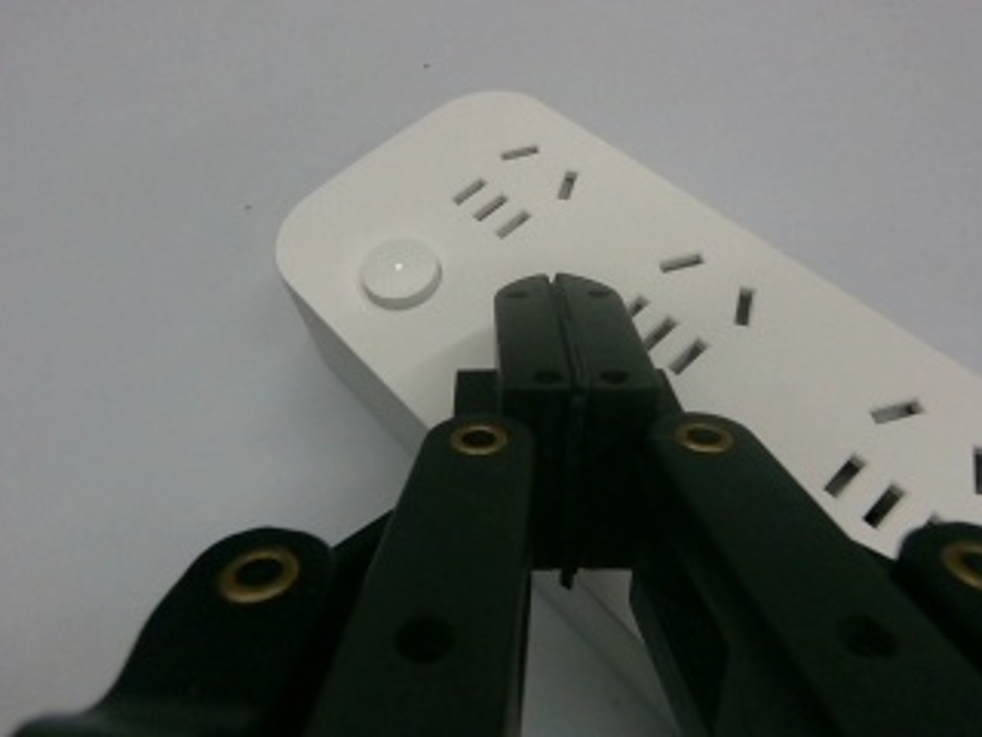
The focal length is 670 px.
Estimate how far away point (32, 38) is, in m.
0.227
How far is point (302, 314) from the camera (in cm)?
13.3
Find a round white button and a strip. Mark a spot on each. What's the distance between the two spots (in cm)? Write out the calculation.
Round white button: at (400, 277), depth: about 11.9 cm
Strip: at (780, 354), depth: about 10.8 cm
Offset in the image plane: about 6.5 cm
Depth offset = 11.9 - 10.8 = 1.1 cm
Total distance = sqrt(offset in the image plane^2 + depth offset^2) = sqrt(6.5^2 + 1.1^2) = 6.6 cm
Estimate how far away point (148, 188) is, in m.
0.185
